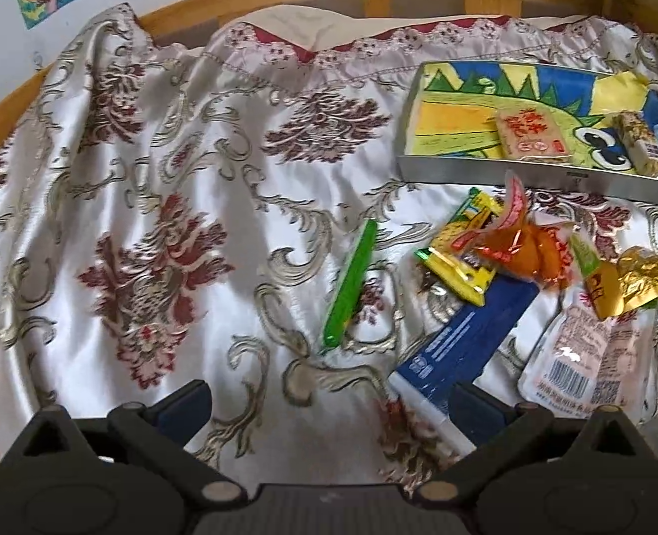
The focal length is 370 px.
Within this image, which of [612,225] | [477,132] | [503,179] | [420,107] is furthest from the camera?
[420,107]

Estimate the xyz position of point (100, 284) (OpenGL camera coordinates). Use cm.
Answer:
(-18.7, -1.1, -26.3)

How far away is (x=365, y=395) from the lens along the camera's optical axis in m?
0.220

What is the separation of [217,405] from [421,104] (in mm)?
455

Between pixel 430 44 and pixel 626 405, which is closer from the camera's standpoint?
pixel 626 405

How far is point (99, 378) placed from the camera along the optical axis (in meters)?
0.214

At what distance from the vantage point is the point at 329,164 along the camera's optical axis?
0.400m

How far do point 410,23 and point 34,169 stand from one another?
0.593 m

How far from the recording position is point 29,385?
0.168 metres

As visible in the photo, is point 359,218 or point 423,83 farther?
point 423,83

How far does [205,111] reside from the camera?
454 mm

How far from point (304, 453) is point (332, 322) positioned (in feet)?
0.294

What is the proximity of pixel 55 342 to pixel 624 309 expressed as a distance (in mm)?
434

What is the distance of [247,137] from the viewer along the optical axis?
435 millimetres

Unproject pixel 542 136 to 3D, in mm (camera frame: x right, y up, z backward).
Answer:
(236, 150, -346)

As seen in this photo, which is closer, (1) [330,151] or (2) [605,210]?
(2) [605,210]

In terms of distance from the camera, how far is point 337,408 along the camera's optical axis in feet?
0.698

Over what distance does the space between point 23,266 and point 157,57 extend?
42.0 centimetres

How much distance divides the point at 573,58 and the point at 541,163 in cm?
37.2

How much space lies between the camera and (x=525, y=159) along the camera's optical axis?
338mm

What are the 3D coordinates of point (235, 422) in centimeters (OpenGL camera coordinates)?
(-5.9, -9.6, -21.4)

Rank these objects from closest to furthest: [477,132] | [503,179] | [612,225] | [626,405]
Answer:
[626,405]
[612,225]
[503,179]
[477,132]

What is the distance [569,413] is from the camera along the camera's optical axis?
0.197 m
